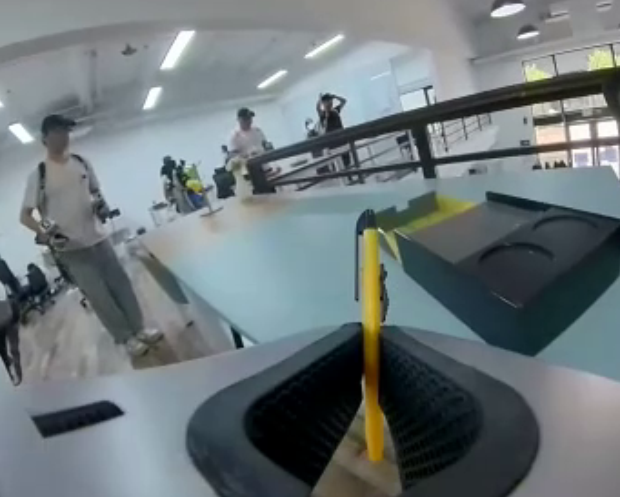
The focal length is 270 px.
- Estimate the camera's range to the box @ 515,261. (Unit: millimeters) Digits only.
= 233
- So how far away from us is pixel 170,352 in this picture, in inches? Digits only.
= 80.6
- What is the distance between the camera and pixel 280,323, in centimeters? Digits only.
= 45.1
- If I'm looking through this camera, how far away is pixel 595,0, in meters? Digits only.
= 2.064
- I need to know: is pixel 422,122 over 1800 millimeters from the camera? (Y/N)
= N
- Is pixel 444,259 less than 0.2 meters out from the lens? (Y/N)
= N
